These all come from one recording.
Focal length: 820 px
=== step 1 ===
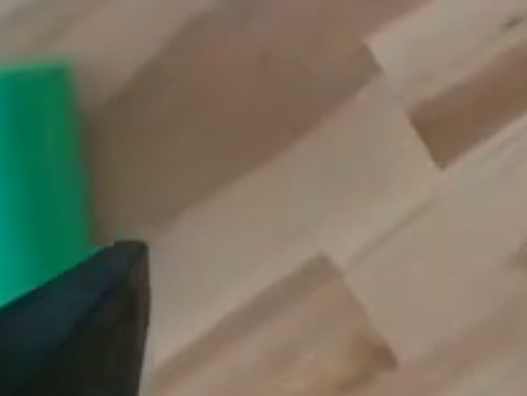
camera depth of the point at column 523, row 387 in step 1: 0.257 metres.
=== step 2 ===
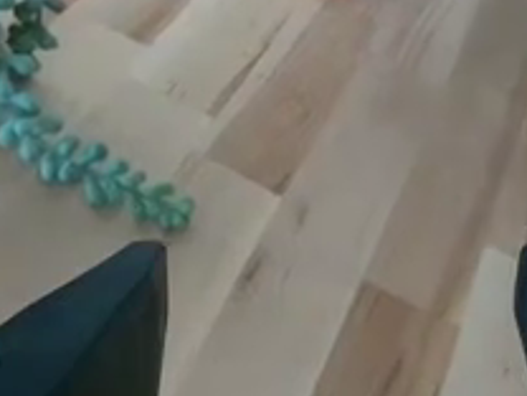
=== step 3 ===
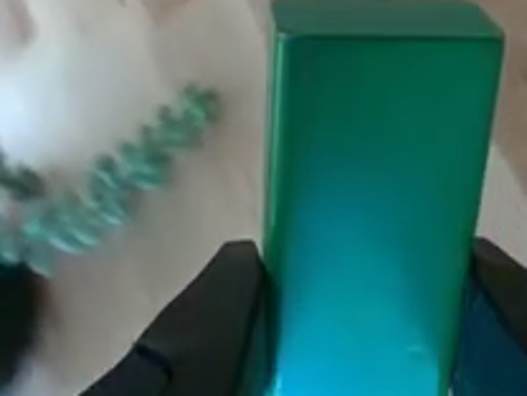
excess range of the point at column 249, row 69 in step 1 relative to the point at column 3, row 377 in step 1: 0.147 metres.
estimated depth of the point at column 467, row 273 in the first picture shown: 0.244 metres.
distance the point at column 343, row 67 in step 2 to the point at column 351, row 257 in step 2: 0.118 metres.
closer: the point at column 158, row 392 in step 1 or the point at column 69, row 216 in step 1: The point at column 69, row 216 in step 1.
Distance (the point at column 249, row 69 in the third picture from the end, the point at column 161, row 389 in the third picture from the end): 0.093 metres.
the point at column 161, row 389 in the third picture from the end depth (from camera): 0.235 metres.
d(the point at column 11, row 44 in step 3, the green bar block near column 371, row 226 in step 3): 0.294 metres.
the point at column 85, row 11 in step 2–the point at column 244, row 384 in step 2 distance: 0.200 metres.
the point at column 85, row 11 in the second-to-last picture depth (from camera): 0.393 metres.
